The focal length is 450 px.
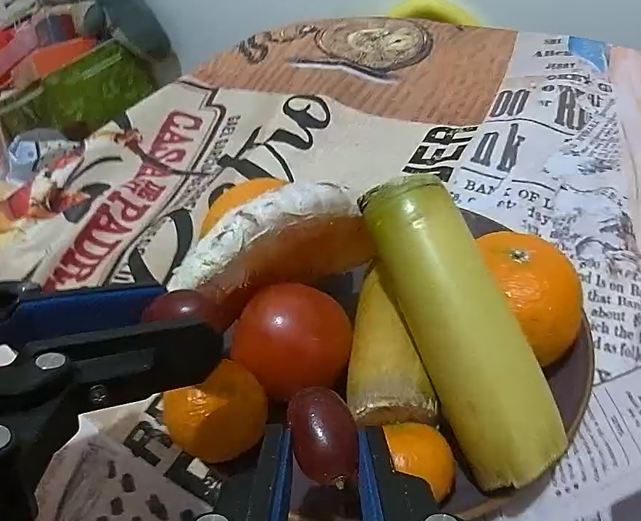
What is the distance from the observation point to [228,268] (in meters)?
0.156

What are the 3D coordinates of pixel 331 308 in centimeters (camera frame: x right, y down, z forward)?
(0.4, 1.8, 16.8)

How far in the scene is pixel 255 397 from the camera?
0.147 metres

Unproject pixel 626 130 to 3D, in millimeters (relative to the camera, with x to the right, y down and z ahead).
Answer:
(241, -115, 289)

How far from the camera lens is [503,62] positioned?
1.362 feet

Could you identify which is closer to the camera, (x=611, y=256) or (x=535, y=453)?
(x=535, y=453)

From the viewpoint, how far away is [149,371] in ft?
0.319

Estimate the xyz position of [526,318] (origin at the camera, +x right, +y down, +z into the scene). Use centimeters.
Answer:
(7.8, 2.0, 15.6)

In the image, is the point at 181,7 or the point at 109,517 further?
the point at 181,7

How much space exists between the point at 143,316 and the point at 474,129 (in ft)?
0.983

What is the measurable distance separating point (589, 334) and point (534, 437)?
8.1 cm

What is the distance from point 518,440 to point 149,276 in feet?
0.750

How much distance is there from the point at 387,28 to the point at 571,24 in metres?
0.807

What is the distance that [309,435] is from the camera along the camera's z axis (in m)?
0.109

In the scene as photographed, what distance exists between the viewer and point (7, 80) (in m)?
1.181

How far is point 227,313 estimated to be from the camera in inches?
6.65

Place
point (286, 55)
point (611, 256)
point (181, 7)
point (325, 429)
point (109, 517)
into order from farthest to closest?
point (181, 7) → point (286, 55) → point (611, 256) → point (109, 517) → point (325, 429)

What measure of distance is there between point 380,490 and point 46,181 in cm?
37.7

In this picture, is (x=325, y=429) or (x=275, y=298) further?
(x=275, y=298)

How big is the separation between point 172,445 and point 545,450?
0.153 meters

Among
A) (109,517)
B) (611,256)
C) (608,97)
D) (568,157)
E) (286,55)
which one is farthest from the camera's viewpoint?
(286,55)

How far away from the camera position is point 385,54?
1.492 ft

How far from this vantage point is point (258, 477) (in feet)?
0.286
